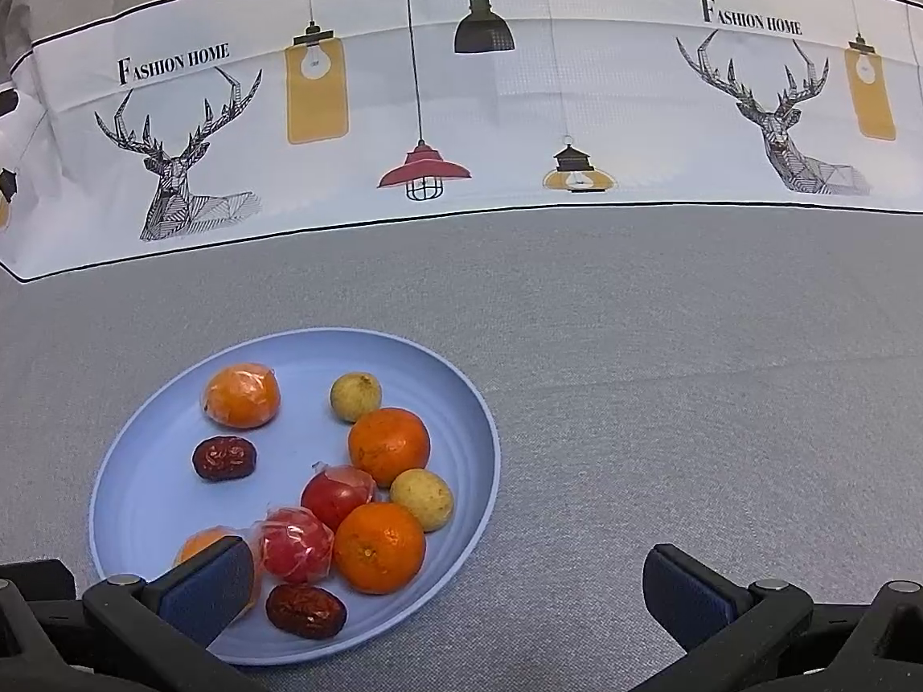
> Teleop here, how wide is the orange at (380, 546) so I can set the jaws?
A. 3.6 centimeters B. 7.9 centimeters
A
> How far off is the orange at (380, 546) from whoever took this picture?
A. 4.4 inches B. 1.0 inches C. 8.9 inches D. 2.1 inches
C
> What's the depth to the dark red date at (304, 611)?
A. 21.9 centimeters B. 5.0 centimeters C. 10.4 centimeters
A
